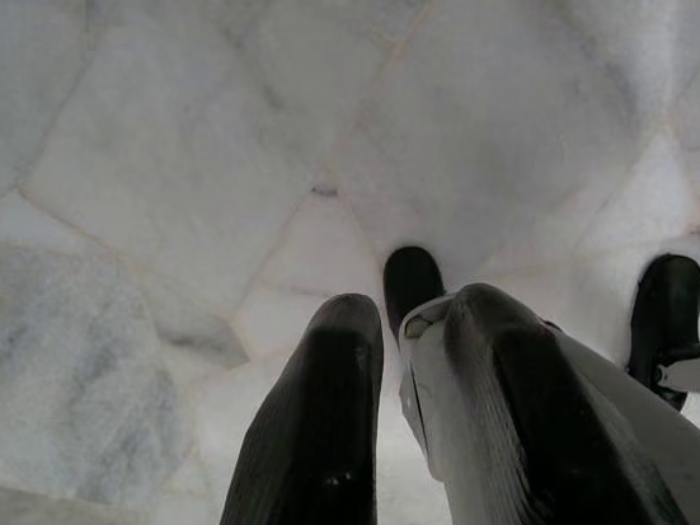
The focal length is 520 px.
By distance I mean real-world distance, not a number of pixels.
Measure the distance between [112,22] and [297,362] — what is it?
0.71 m

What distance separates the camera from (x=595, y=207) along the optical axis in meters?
0.61

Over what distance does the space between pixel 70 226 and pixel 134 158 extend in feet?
0.40

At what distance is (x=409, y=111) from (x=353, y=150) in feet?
0.27

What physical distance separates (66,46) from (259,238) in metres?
0.34

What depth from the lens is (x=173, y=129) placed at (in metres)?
0.65

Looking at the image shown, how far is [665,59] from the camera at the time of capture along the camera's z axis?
1.950 ft

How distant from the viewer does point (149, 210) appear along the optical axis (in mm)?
664

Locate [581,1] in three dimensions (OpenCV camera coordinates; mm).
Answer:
(274, -308, 600)

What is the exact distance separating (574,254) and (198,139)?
483 mm

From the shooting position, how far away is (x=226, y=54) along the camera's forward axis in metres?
0.64

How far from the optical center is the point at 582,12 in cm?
60.0

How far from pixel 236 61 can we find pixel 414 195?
0.27m

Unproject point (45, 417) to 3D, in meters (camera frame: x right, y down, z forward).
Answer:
(-0.405, 0.207, 0.699)

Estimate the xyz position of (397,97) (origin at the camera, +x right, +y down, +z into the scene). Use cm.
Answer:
(5.8, -19.8, 62.3)

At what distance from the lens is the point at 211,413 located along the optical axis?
2.210 ft

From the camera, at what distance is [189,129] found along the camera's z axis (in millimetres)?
650

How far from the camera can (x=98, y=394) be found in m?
0.69
